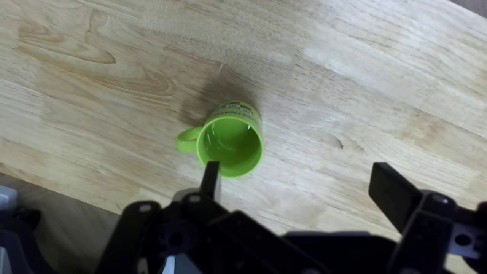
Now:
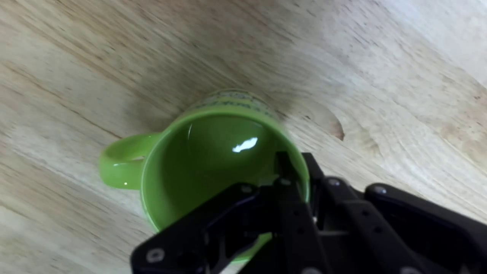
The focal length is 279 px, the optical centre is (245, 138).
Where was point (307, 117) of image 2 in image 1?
[321, 140]
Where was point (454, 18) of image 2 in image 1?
[393, 78]
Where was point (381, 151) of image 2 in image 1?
[366, 151]
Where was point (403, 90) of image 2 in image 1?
[372, 118]
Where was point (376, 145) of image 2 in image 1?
[362, 148]
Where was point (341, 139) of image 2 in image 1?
[342, 148]
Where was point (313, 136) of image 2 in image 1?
[325, 149]
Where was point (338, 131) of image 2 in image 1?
[339, 144]
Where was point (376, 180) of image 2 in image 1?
[366, 166]
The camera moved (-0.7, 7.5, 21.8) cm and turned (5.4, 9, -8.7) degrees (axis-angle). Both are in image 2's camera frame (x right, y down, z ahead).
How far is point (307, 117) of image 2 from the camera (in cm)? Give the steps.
In image 1: (321, 140)
Lens distortion: small
Without the rotation = (321, 140) rotated by (-5.4, -9, 8.7) degrees = (273, 174)
Parallax in y = 174 - 117 = 57 px
Pixels from centre = 174 - 138 = 36 px
Depth = (focal length * move down - pixels from centre * move ahead) / parallax = (279 * 7.5 - 36 * 21.8) / 57 = (2092.5 - 784.8) / 57 = 1307.7 / 57 = 22.9 cm
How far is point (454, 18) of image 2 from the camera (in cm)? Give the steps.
In image 1: (393, 78)
Lens distortion: small
Without the rotation = (393, 78) rotated by (-5.4, -9, 8.7) degrees = (344, 126)
Parallax in x = 344 - 454 = -110 px
Pixels from centre = 344 - 245 = 99 px
Depth = (focal length * move right - pixels from centre * move ahead) / parallax = (279 * (-0.7) - 99 * 21.8) / (-110) = (-195.3 - 2158.2) / (-110) = -2353.5 / (-110) = 21.4 cm
